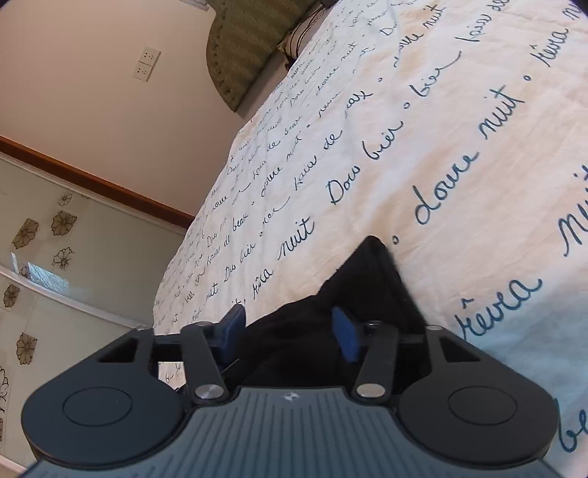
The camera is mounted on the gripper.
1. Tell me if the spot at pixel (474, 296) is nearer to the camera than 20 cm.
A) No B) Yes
B)
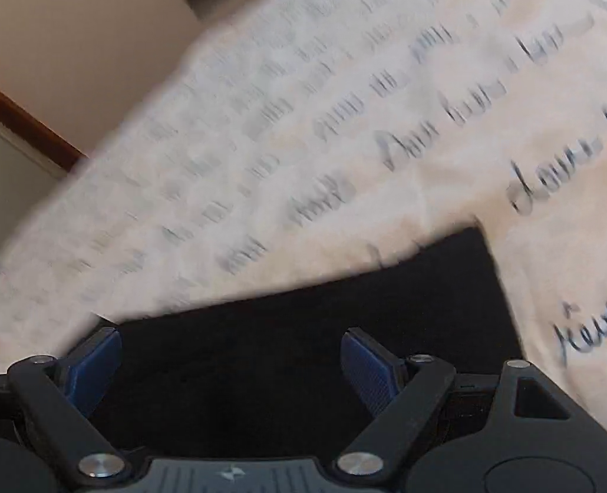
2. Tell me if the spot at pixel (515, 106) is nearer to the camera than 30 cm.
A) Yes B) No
A)
